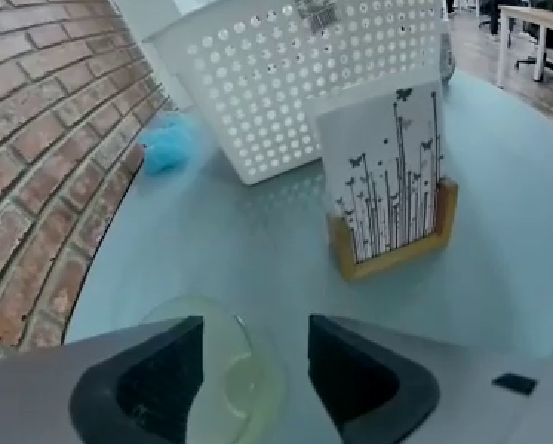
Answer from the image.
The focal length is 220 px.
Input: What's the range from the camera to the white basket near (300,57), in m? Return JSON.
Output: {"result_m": 0.193}
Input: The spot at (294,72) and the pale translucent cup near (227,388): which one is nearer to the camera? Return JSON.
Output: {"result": "pale translucent cup near (227,388)"}
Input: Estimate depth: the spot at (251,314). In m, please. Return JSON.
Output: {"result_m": 0.195}
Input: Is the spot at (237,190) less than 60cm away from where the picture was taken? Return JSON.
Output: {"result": true}
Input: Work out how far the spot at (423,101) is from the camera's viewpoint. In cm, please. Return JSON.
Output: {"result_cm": 11.7}
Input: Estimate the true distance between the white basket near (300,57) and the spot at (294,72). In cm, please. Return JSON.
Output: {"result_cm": 1.6}
